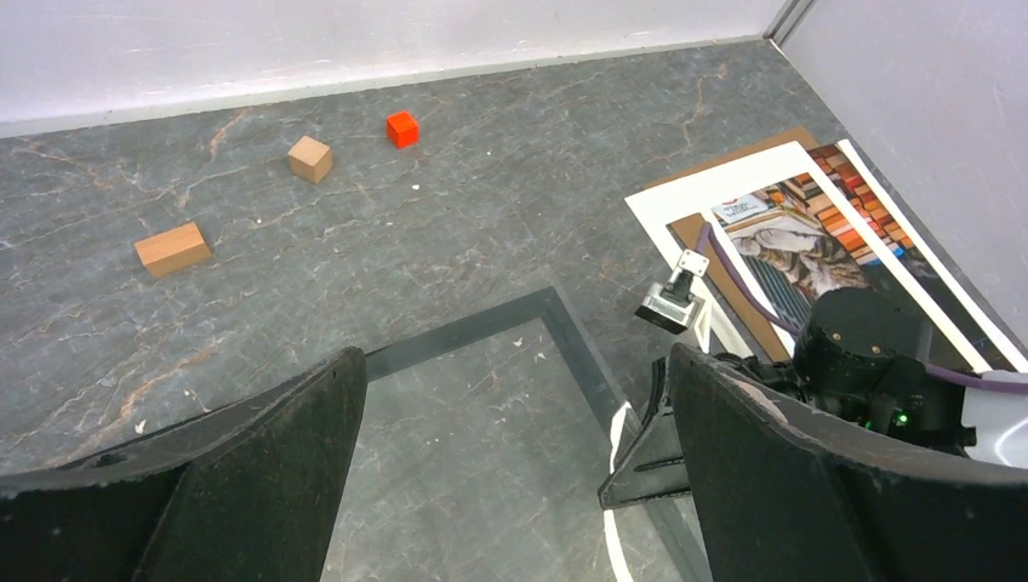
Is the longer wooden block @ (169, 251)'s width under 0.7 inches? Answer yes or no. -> No
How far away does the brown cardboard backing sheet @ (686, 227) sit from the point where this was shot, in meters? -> Around 0.609 meters
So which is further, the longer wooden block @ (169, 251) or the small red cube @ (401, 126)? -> The small red cube
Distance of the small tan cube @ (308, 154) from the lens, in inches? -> Around 20.3 inches
